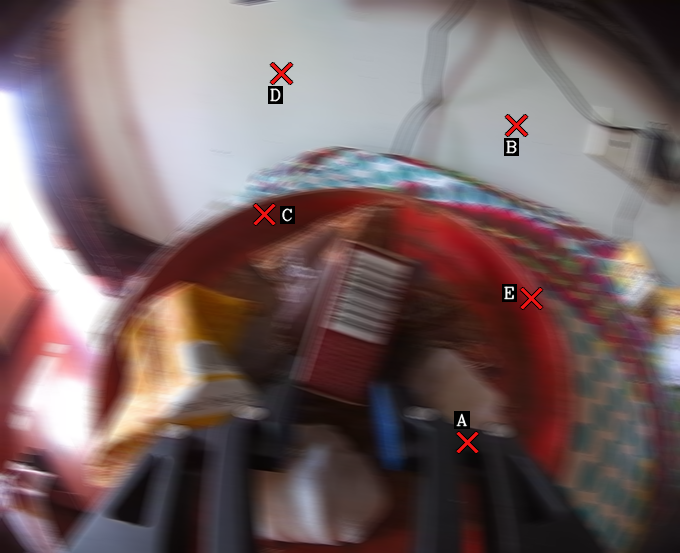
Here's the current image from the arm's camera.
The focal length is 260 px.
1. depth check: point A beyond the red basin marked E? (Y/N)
N
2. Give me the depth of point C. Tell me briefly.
That's 243 mm.
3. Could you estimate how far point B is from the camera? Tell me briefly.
241 mm, roughly.
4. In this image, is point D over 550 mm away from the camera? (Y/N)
N
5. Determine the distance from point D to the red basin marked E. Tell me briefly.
Straight line: 492 mm.
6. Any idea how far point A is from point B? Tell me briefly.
~392 mm
